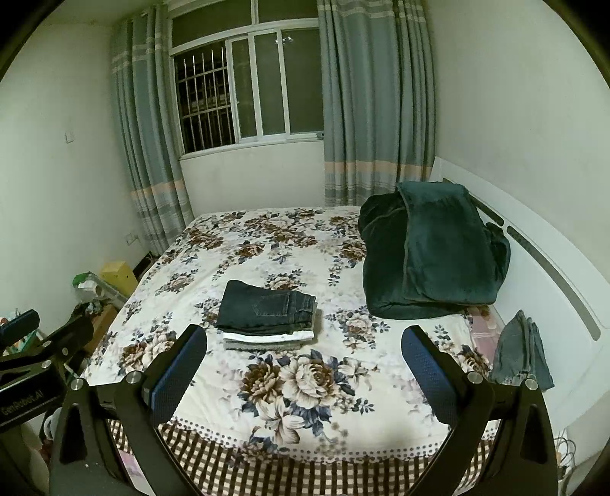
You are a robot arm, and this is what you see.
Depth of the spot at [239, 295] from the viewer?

approx. 0.84 m

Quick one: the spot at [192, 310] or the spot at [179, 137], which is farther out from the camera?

the spot at [179, 137]

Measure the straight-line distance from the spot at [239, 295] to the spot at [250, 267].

approx. 0.39 m

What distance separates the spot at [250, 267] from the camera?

approx. 1.21 m

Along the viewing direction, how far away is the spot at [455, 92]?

approx. 1.04 m

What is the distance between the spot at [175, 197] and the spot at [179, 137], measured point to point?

approx. 0.60 m

